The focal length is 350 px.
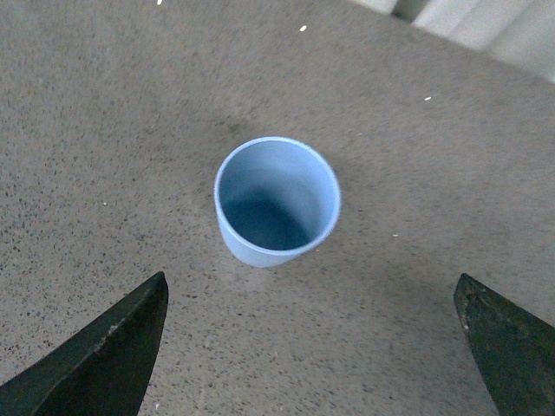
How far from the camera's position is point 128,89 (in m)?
0.342

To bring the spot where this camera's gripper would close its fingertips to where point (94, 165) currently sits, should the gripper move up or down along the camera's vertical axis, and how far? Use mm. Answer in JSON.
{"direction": "up", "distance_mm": 64}

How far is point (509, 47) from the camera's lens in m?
0.439

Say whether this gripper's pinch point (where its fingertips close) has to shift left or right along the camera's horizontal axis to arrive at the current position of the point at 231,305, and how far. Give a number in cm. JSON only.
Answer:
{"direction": "left", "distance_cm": 4.6}

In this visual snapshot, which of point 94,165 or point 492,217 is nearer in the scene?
point 94,165

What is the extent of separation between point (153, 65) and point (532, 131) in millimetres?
446

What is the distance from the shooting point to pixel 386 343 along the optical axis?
29.0 centimetres

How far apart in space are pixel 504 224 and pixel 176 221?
328 millimetres

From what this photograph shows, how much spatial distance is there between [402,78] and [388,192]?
0.526 ft

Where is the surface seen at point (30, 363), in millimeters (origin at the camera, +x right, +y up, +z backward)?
(-174, -107, -243)

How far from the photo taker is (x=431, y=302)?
311mm

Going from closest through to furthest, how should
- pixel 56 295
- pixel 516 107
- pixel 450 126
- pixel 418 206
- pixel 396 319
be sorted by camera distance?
pixel 56 295, pixel 396 319, pixel 418 206, pixel 450 126, pixel 516 107

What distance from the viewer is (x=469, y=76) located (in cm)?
43.5

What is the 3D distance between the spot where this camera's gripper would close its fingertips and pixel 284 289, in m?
0.196

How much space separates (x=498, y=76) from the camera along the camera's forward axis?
1.461 ft

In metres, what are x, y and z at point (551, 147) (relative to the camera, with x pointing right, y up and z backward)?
(0.330, 0.078, -0.412)

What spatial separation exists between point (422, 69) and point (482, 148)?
4.78 inches

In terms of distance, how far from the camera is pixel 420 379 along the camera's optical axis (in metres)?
0.283

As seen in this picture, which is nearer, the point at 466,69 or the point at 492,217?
the point at 492,217

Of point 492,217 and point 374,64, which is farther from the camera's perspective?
point 374,64

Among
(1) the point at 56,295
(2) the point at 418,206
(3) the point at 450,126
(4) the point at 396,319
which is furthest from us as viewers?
(3) the point at 450,126

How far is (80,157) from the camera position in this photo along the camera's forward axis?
30.6 cm

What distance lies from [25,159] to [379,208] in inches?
12.74

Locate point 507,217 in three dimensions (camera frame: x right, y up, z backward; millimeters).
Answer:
(243, -4, -362)

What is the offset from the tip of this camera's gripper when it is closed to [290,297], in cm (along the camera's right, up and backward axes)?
(0.2, -5.0, -18.9)

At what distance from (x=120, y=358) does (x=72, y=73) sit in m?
0.356

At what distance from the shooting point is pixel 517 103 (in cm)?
43.2
